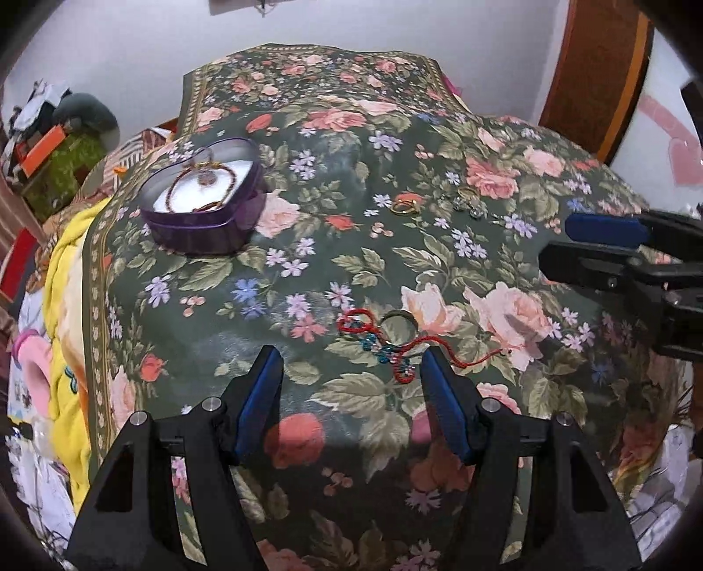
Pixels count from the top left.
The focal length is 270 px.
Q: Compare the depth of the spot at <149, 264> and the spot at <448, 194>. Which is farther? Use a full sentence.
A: Checking the spot at <149, 264> against the spot at <448, 194>, the farther from the camera turns out to be the spot at <448, 194>.
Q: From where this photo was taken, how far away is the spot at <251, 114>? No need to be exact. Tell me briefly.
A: The depth of the spot at <251, 114> is 24 centimetres.
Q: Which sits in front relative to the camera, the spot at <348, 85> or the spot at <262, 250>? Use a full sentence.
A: Between the spot at <348, 85> and the spot at <262, 250>, the lens is nearest to the spot at <262, 250>.
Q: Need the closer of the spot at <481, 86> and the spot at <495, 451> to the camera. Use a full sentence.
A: Measured from the camera, the closer of the spot at <481, 86> and the spot at <495, 451> is the spot at <495, 451>.
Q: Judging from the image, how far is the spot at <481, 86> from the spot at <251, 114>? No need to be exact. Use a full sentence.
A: Measured in 3D, the distance from the spot at <481, 86> to the spot at <251, 114> is 187 centimetres.
